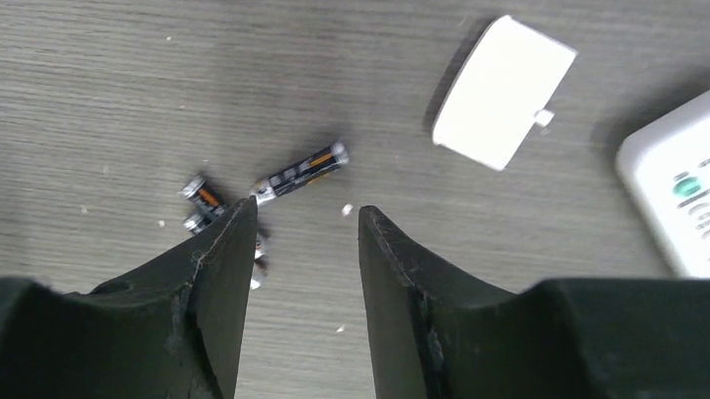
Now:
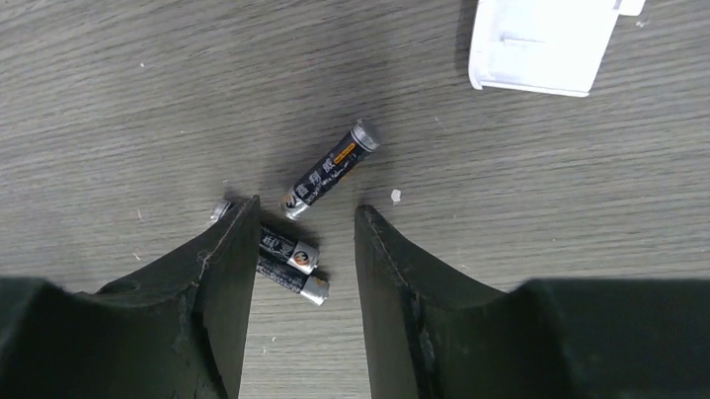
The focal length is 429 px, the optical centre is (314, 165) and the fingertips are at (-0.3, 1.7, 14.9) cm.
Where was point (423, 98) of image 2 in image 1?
[392, 138]
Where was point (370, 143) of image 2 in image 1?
[344, 158]
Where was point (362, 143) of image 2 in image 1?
[337, 156]
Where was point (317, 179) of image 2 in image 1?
[291, 175]
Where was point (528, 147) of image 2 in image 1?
[454, 196]
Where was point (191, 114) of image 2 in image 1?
[197, 94]
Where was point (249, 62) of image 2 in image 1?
[266, 68]
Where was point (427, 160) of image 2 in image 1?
[379, 187]
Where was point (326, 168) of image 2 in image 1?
[302, 168]
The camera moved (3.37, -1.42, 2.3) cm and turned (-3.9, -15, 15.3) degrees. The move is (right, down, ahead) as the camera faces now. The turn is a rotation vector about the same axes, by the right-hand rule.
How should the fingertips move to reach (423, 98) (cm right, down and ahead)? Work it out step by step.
Match in image 1: (392, 138)
Lens distortion: small
Without the rotation = (392, 138) rotated by (3.9, 15, -15.3) degrees = (501, 68)
Disparity in x = 501 - 423 = 78 px
Pixels from centre = 501 - 314 = 187 px
Depth = (focal length × move right - pixels from centre × move ahead) / disparity = (429 × 3.37 - 187 × 2.3) / 78 = (1445.73 - 430.1) / 78 = 1015.63 / 78 = 13.0 cm
Right of the camera = (x - centre x) × depth / focal length = (423 - 314) × 13.0 / 429 = 3.3 cm
Down from the camera = (y - centre y) × depth / focal length = (98 - 165) × 13.0 / 429 = -2.0 cm
From the fingertips = (right, down, depth) - fingertips = (3.3, -2.0, 13.0) - (-0.3, 1.7, 14.9) = (3.6, -3.7, -1.9) cm
Between the fingers? no
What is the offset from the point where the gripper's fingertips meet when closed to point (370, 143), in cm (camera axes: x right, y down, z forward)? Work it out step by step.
Match in image 1: (344, 158)
Lens distortion: small
Without the rotation = (344, 158) rotated by (3.9, 15, -15.3) degrees = (454, 104)
Disparity in x = 454 - 370 = 84 px
Pixels from centre = 454 - 314 = 140 px
Depth = (focal length × move right - pixels from centre × move ahead) / disparity = (429 × 3.37 - 140 × 2.3) / 84 = (1445.73 - 322) / 84 = 1123.73 / 84 = 13.4 cm
Right of the camera = (x - centre x) × depth / focal length = (370 - 314) × 13.4 / 429 = 1.7 cm
Down from the camera = (y - centre y) × depth / focal length = (143 - 165) × 13.4 / 429 = -0.7 cm
From the fingertips = (right, down, depth) - fingertips = (1.7, -0.7, 13.4) - (-0.3, 1.7, 14.9) = (2.0, -2.4, -1.5) cm
Between the fingers? no
